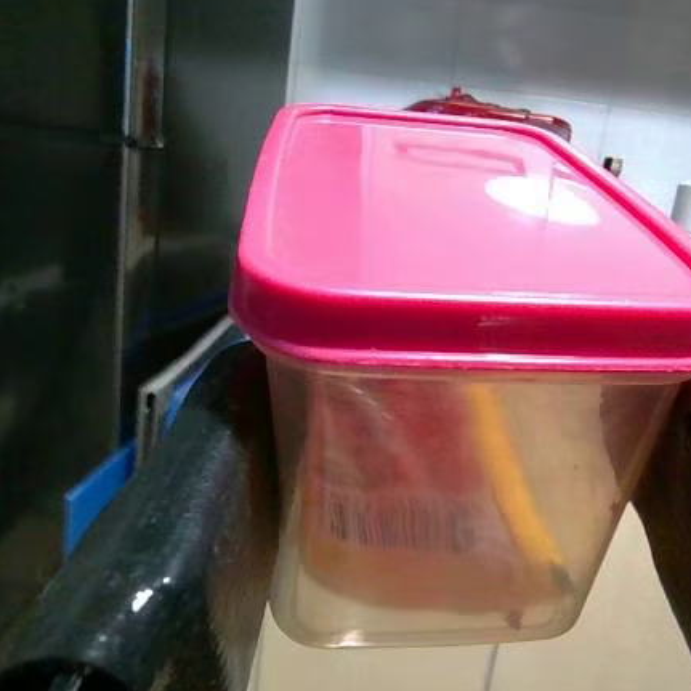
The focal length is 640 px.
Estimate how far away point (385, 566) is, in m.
0.097
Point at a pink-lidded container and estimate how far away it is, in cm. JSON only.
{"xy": [480, 321], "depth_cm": 6.6}
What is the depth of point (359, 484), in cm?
8.3
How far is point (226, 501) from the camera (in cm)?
6.3
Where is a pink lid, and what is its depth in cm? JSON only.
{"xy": [412, 241], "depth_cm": 7.8}
